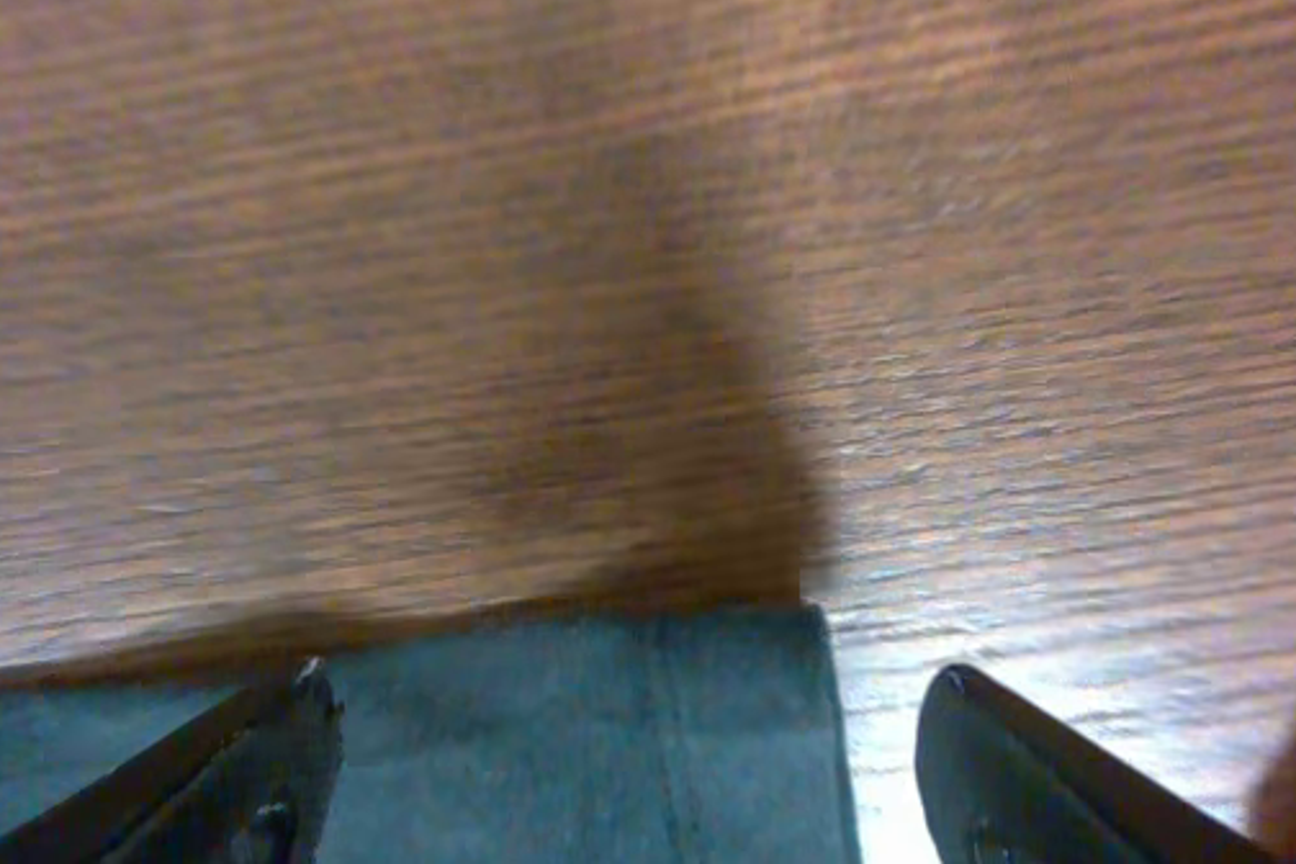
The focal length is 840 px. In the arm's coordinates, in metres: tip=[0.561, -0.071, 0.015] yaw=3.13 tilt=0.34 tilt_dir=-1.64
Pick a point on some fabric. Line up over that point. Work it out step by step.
Fabric: pixel (587, 739)
Spot straight below the gripper: (624, 647)
Gap right in the image ≈ -0.005 m
Gap up in the image ≈ -0.013 m
Image right, in the arm's axes = (cos(yaw), sin(yaw)) = (cos(3.13), sin(3.13)) = (-1.000, 0.012)
Image up, in the arm's axes = (-sin(yaw), cos(yaw)) = (-0.012, -1.000)
Move = gap right × image right + gap up × image up = -0.005 × (-1.000, 0.012) + (-0.013) × (-0.012, -1.000) = (0.005, 0.013) m
Goal = tip + move = (0.561, -0.071) + (0.005, 0.013) = (0.566, -0.058) m
Length of the move = √(0.005² + 0.013²) = 0.014 m
Already lined up (within 0.02 m)? 0.014 < 0.02, so yes
